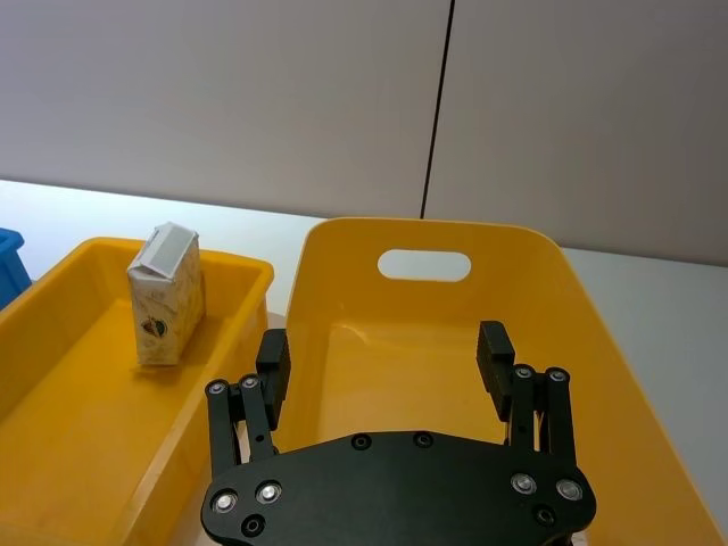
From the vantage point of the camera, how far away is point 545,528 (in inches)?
3.94

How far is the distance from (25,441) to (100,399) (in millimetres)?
50

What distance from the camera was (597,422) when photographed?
0.845 ft

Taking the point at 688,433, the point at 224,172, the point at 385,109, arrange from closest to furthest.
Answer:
1. the point at 688,433
2. the point at 385,109
3. the point at 224,172

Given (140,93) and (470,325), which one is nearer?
(470,325)

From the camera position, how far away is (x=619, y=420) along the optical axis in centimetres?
24.0

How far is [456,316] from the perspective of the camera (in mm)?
403

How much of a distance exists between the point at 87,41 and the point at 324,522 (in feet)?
1.723

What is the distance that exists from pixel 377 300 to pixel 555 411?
26.0 centimetres

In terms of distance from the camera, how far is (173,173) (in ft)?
1.754

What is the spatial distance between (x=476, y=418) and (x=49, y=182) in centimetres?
59.5

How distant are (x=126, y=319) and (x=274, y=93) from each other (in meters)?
0.257

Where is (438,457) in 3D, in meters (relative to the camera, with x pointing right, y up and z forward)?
(0.019, -0.049, 0.117)

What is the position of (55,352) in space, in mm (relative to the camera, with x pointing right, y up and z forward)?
(-253, -65, 359)

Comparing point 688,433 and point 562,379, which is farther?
point 688,433

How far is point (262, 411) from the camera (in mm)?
144

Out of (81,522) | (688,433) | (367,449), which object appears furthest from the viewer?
(688,433)

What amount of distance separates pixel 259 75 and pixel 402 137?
15.2cm

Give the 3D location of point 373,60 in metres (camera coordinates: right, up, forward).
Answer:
(0.007, 0.194, 0.408)

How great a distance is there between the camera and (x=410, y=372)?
373 millimetres

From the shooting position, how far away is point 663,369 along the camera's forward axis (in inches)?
14.85

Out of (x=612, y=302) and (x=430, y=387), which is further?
(x=612, y=302)

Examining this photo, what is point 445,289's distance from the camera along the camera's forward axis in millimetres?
387
